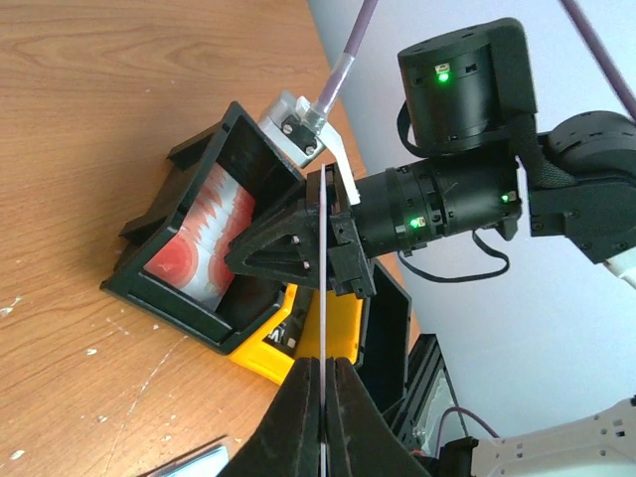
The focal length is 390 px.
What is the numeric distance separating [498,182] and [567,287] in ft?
1.735

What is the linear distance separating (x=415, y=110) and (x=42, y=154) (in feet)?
0.848

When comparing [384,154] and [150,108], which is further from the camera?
[384,154]

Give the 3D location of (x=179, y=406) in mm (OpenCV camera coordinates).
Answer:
(-111, 137, 317)

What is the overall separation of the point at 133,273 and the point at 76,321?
56 millimetres

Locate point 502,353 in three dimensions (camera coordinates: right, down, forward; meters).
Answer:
(0.361, 0.219, 0.743)

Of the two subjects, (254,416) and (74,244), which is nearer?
(74,244)

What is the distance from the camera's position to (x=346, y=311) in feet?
1.417

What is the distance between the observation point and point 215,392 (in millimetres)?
348

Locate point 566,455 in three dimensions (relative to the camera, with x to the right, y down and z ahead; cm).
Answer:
(24.1, 20.6, 36.7)

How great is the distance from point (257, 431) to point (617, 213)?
0.219 meters

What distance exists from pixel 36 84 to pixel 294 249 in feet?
0.734

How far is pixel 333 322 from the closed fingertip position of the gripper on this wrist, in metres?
0.343

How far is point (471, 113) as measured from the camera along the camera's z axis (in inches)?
8.53

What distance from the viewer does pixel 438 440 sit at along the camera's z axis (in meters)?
0.693

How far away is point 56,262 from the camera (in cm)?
26.6

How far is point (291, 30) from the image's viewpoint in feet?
1.952

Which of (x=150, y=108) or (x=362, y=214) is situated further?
(x=150, y=108)

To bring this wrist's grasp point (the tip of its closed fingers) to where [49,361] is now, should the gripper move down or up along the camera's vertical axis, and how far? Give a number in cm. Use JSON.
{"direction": "down", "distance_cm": 4.5}

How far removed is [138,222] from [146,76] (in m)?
0.153

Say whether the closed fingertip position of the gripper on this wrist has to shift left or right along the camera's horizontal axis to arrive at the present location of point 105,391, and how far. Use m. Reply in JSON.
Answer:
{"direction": "left", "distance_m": 0.150}

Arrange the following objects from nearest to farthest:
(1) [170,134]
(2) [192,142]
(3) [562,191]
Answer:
(3) [562,191] < (2) [192,142] < (1) [170,134]

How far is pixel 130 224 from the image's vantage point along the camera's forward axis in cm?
30.7

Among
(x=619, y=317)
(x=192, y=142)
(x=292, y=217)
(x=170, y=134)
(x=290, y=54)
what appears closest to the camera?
(x=292, y=217)

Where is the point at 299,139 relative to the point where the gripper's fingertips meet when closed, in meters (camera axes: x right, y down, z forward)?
(-0.010, -0.095, 0.137)

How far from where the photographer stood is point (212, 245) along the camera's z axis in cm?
35.9

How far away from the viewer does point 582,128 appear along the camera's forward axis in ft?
0.750
